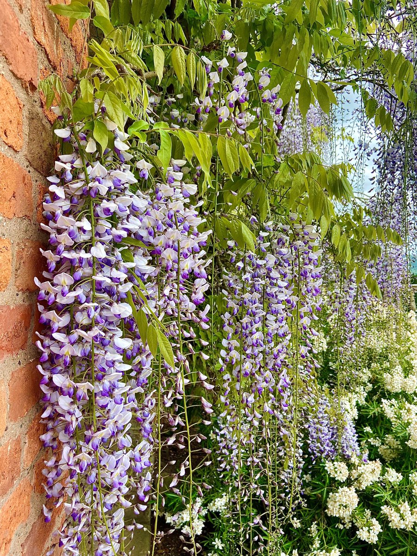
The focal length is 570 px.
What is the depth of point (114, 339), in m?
0.635
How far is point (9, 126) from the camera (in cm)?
60.4
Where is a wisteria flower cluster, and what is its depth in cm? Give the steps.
Pixel: (110, 339)
Edge pixels: (100, 552), (103, 109)
Span in the image = sqrt((103 - 100)^2 + (552 - 109)^2) = 443 px
True span: about 51.2 cm
Depth = focal length * true span / span in the image = 570 * 51.2 / 443 = 65.9 cm
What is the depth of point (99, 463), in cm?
63.0
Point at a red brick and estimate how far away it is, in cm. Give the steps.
Pixel: (23, 390)
Edge pixels: (14, 420), (32, 361)
Span in the image = sqrt((32 - 14)^2 + (420 - 361)^2) = 62 px
True span: about 7.1 cm
Depth = focal length * true span / span in the image = 570 * 7.1 / 62 = 65.3 cm
